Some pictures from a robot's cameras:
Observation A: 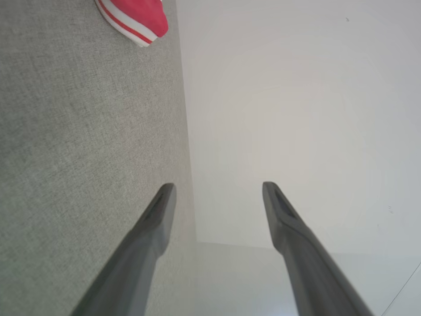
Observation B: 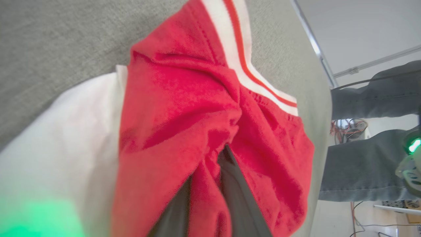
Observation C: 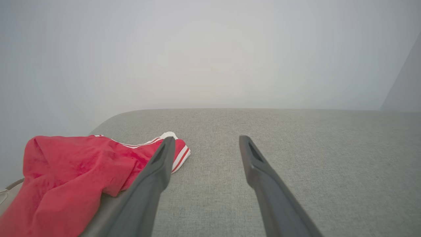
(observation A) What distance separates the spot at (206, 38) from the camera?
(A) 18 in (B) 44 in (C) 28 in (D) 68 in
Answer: A
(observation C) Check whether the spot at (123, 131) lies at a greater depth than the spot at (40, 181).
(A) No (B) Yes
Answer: B
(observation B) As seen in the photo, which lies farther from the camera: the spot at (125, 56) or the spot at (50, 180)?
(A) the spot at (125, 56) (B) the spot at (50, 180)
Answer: A
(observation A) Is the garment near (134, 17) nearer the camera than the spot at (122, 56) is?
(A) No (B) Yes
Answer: B
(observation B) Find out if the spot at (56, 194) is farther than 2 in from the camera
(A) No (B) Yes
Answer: B
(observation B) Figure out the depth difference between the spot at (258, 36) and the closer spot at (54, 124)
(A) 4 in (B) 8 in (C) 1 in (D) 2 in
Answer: A
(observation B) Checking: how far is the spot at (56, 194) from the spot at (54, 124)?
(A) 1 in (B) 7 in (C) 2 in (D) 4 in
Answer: A
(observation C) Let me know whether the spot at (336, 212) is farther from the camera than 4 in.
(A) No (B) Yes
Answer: B
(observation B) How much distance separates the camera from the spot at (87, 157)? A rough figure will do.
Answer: 3 in
